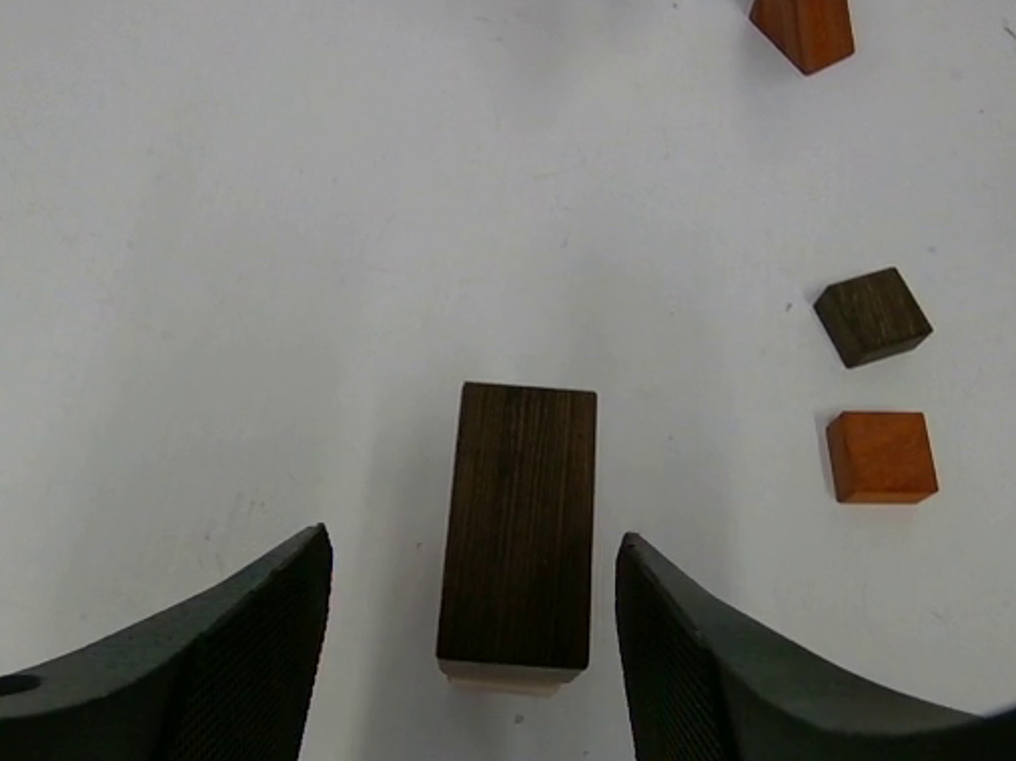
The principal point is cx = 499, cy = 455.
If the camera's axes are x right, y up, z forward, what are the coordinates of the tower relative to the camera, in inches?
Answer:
(0.2, -0.7, 6.2)
